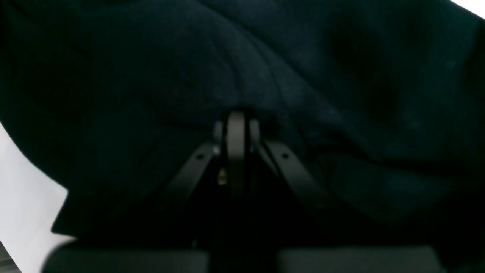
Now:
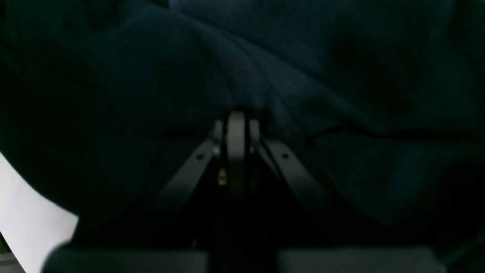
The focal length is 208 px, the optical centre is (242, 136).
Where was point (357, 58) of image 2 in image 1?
[316, 37]
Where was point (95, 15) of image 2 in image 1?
out of view
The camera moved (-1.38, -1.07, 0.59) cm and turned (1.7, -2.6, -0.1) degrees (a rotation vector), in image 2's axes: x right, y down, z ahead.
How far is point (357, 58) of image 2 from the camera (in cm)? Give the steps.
Same point in image 1: (316, 37)
Lens distortion: small
With the camera's turn undone = (316, 37) rotated by (-1.7, 2.6, 0.1) degrees = (326, 43)
Shift in x = 326 - 357 = -31 px
Pixels from centre = 326 - 242 = 84 px
Depth = (focal length * move right - pixels from centre * move ahead) / shift = (208 * (-1.38) - 84 * 0.59) / (-31) = (-287.04 - 49.56) / (-31) = -336.6 / (-31) = 10.9 cm
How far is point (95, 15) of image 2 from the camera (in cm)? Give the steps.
Same point in image 1: out of view, so can't triangulate
Depth by eye ≈ 12.3 cm
